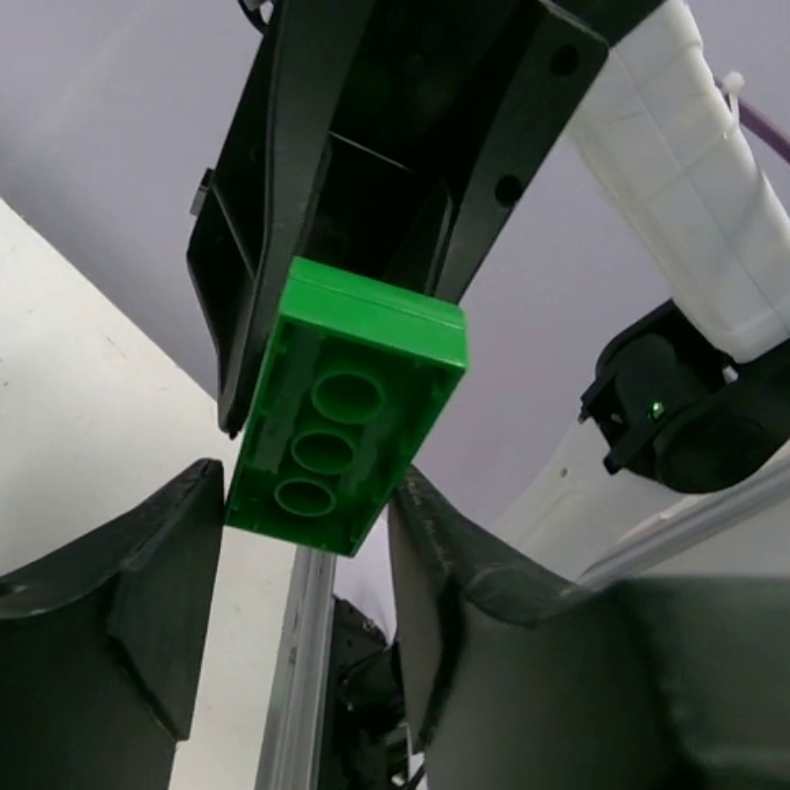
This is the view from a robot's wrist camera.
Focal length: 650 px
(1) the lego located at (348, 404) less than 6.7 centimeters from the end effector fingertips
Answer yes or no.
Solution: Yes
